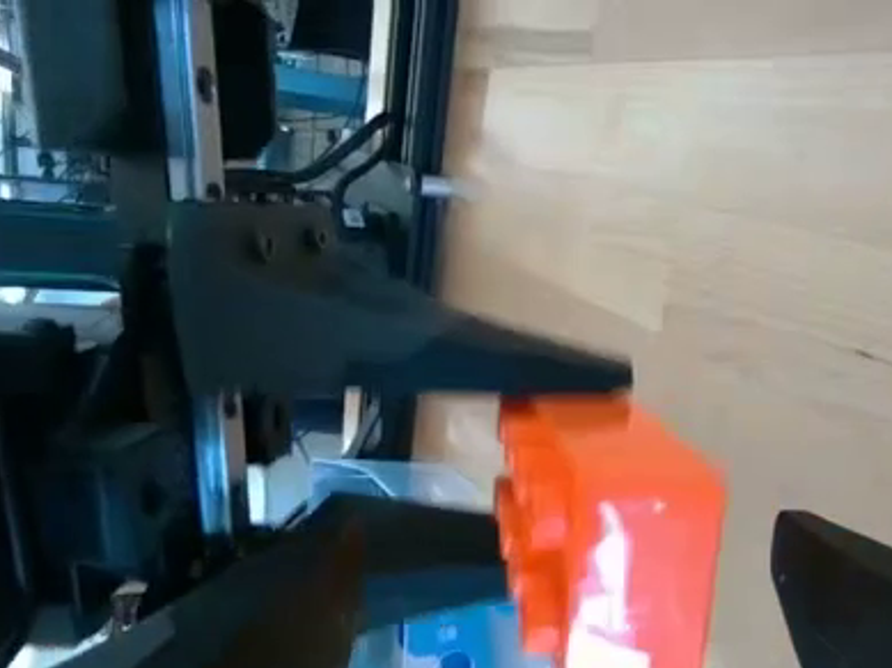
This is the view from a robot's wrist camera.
In the gripper's own frame, what's the up/down move from the current aim to the small orange studded plastic brick at (608, 496) in cm? up: 1.1 centimeters
how far left-right is the small orange studded plastic brick at (608, 496) relative to the hand
(Unit: cm) right: 0.2 centimeters
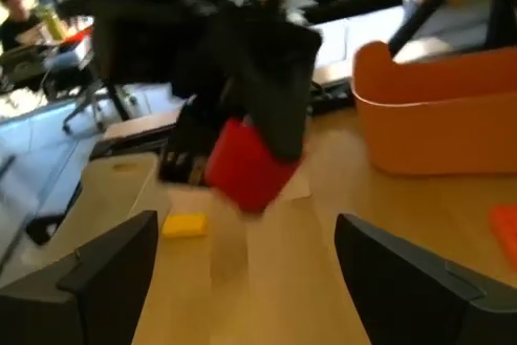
how far left-right is the red block at (245, 173) relative to the hand
(Unit: cm) right: 0.5 centimeters
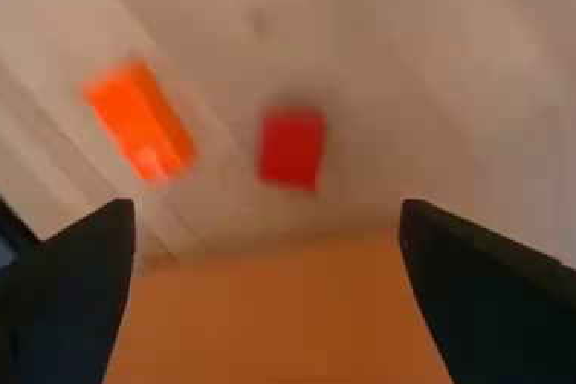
how far left-right is the red block at (292, 149) relative to the hand
(Unit: cm) right: 2.1 centimeters
